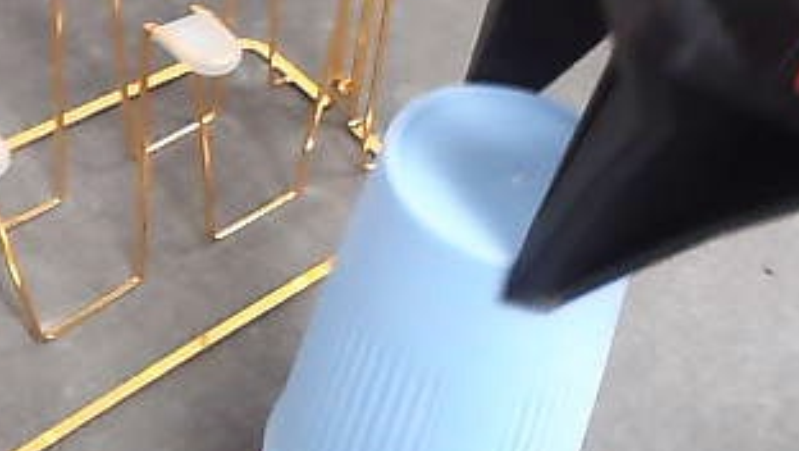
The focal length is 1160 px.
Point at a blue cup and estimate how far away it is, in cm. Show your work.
Pixel: (426, 426)
Opposite edges: (304, 344), (591, 411)
Size in the image = √((591 − 304)² + (411 − 344)²) = 295 px
True size ≈ 7.5 cm
Depth = focal length × true size ÷ size in the image = 1160 × 7.5 ÷ 295 = 29.5 cm
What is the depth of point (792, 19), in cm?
21.5
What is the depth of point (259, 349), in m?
0.47
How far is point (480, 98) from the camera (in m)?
0.28
